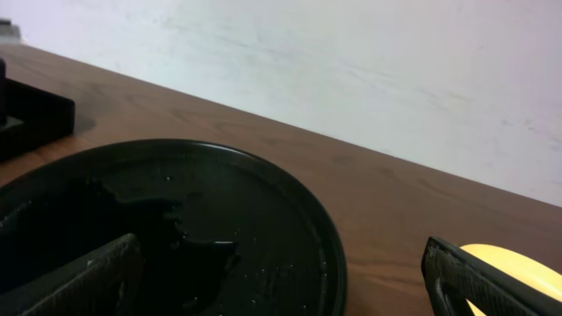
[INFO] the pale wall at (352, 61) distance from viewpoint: 21.4 inches
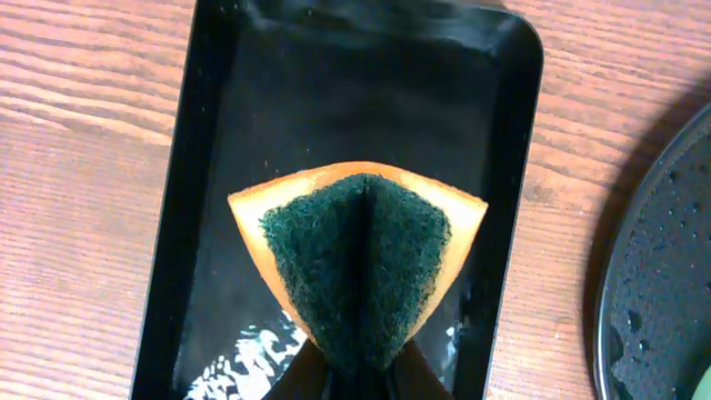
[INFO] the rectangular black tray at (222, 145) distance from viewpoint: 9.0 inches
